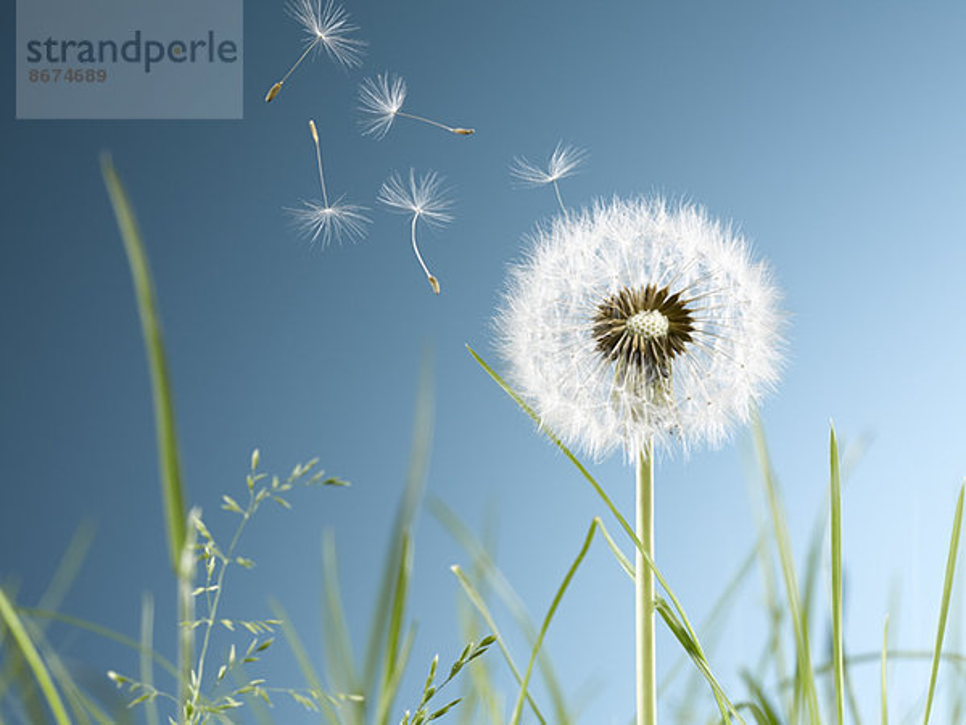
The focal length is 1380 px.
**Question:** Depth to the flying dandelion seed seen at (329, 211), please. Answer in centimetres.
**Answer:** about 22.1 centimetres

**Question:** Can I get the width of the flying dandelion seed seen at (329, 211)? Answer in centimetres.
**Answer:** about 1.2 centimetres

